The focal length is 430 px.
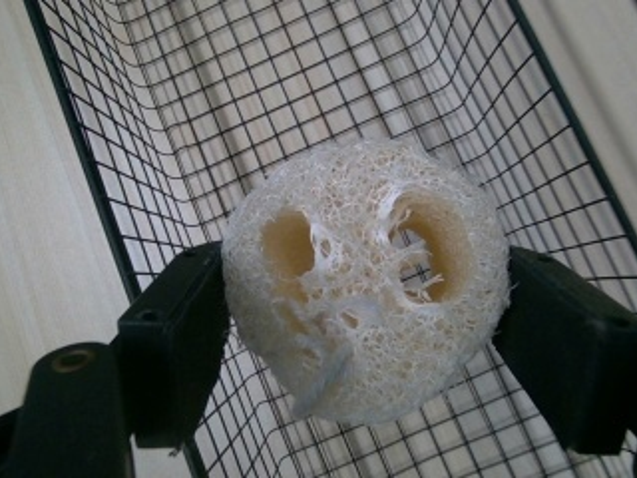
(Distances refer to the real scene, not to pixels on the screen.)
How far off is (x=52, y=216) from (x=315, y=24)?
6.60 inches

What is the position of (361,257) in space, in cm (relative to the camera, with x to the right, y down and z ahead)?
(0.8, 0.4, 8.1)

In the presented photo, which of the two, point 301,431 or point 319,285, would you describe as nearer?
point 319,285

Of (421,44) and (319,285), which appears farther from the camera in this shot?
(421,44)

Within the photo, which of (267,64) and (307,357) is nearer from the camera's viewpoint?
(307,357)

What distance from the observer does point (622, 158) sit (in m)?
0.201

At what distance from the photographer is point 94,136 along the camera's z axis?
22.5cm

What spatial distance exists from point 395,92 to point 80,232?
17.4cm

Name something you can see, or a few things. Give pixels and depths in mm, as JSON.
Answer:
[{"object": "basket", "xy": [225, 110], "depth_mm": 220}]

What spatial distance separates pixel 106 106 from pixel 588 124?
24.1 centimetres

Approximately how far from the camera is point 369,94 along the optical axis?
215 mm

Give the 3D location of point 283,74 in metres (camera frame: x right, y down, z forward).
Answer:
(-0.018, -0.084, 0.220)

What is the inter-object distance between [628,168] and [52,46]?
0.242 metres

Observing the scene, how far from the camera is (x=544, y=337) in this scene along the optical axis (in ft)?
0.258

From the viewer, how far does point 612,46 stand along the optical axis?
206 millimetres

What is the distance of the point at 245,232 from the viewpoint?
0.286ft

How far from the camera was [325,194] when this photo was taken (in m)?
0.084

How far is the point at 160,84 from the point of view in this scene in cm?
22.5
